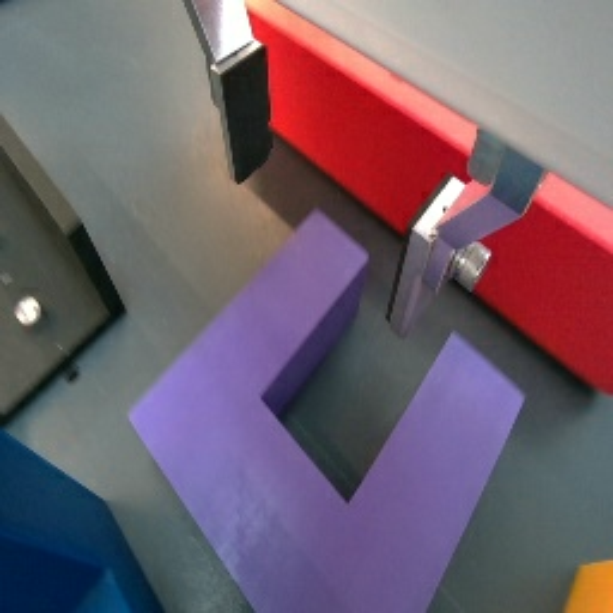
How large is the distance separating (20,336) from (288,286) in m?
0.12

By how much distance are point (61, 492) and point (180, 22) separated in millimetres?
278

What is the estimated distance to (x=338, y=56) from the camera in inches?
6.98

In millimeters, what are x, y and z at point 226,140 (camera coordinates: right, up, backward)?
(-33, 56, -168)

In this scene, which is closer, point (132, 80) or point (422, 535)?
point (422, 535)

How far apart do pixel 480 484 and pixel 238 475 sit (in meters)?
0.08

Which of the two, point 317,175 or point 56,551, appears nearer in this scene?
point 56,551

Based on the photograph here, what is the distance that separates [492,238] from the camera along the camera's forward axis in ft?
0.53

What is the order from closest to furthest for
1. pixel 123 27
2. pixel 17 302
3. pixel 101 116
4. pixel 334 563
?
pixel 334 563, pixel 17 302, pixel 101 116, pixel 123 27

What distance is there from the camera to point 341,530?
11.3 centimetres

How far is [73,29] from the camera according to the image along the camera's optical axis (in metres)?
0.28

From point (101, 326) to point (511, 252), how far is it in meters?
0.18

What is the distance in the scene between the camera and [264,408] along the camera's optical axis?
5.08 inches

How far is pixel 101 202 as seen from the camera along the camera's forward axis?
209mm

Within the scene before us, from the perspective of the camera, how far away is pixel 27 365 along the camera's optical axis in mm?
161

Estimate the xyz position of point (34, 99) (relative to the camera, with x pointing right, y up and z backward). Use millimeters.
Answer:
(-177, 104, -247)

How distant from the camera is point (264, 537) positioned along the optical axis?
112 mm

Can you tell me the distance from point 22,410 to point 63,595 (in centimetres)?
9.2

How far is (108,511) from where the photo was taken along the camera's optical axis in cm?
13.9

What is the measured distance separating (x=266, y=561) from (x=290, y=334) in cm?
5.9

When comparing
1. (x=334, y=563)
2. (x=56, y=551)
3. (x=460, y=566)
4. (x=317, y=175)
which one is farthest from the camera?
(x=317, y=175)

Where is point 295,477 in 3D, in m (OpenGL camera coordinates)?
(-0.001, -0.041, -0.120)
